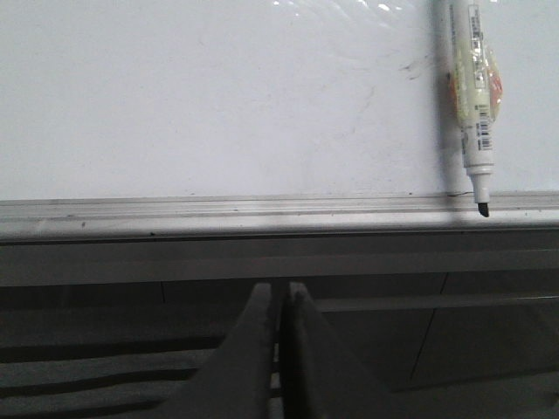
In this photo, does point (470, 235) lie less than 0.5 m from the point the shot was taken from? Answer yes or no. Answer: yes
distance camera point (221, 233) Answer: 0.220 m
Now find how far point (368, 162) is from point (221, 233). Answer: 0.088 m
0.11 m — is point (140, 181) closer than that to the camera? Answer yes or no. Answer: no
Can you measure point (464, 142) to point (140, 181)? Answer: 0.169 m
